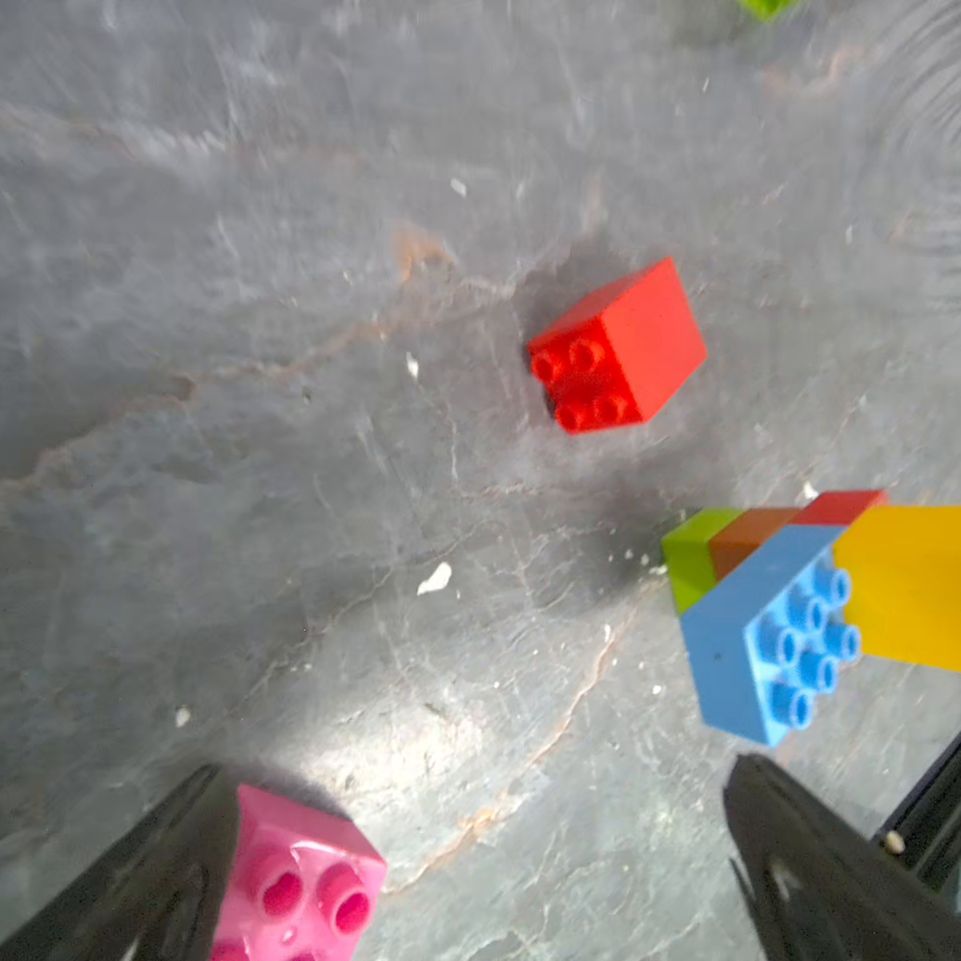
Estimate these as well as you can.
Q: how far left or right do the fingers have to go to be in line with the blue lego brick near [771, 642]
(in millimeters) A rough figure will do. Just the number. Positive means right.
A: 71
Q: left or right to line up w/ the yellow lego brick near [958, 602]?
A: right
Q: If the hand keeps moving straight where it points, how far until the fingertips are level with the blue lego brick near [771, 642] in millimeters? A rough figure will do. Just the number.
A: 38
